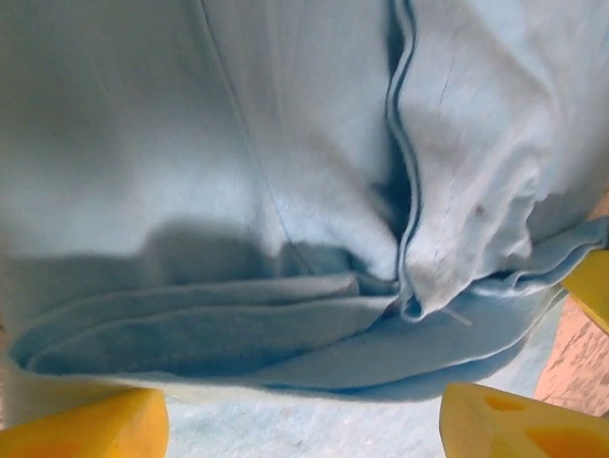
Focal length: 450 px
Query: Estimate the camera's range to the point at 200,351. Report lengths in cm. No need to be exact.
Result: 11 centimeters
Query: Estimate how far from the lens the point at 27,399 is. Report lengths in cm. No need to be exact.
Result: 9 centimeters
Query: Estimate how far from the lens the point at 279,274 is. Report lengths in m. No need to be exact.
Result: 0.12 meters
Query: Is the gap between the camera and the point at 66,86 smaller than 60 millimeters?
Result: No
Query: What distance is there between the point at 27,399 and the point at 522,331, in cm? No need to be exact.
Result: 18 centimeters
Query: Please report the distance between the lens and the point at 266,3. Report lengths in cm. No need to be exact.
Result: 10 centimeters
